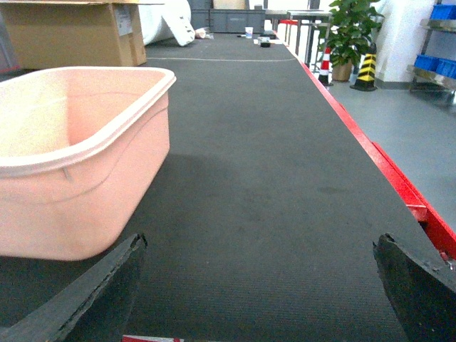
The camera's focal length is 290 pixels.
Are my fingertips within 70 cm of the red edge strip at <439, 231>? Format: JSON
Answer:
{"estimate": true}
